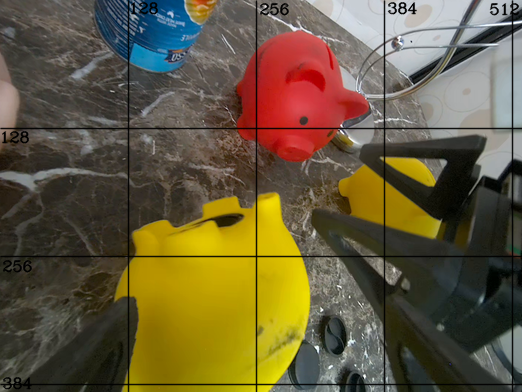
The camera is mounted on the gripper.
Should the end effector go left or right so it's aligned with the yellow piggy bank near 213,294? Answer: Left
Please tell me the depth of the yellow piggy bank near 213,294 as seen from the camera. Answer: Around 5 in
